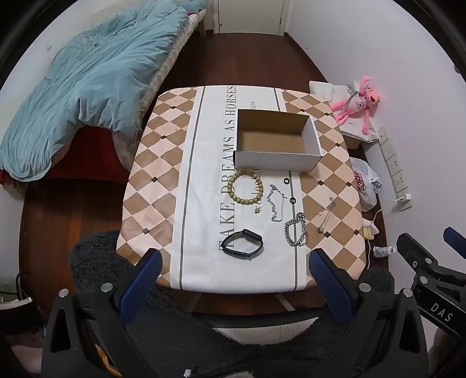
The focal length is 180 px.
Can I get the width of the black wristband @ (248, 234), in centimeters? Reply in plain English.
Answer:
Edge to edge, the black wristband @ (248, 234) spans 7.2 centimeters.
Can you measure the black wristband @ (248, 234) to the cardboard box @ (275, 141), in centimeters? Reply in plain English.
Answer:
Measured in 3D, the distance from the black wristband @ (248, 234) to the cardboard box @ (275, 141) is 23.5 centimeters.
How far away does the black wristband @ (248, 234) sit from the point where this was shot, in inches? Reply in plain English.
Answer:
Looking through the camera, the black wristband @ (248, 234) is about 13.1 inches away.
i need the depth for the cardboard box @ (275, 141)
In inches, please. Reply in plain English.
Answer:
The camera sees the cardboard box @ (275, 141) at a depth of 16.3 inches.
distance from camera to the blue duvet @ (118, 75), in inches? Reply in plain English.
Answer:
The blue duvet @ (118, 75) is at a depth of 13.8 inches.
